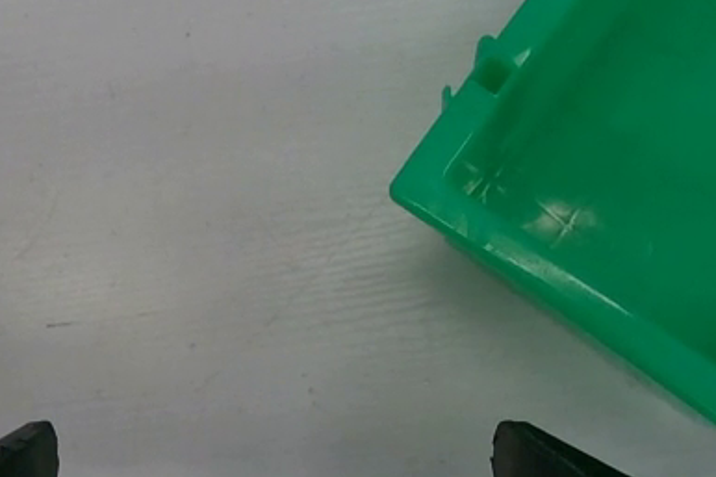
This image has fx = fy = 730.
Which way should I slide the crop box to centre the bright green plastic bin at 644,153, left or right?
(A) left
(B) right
B

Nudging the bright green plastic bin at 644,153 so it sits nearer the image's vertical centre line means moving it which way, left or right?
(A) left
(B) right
A

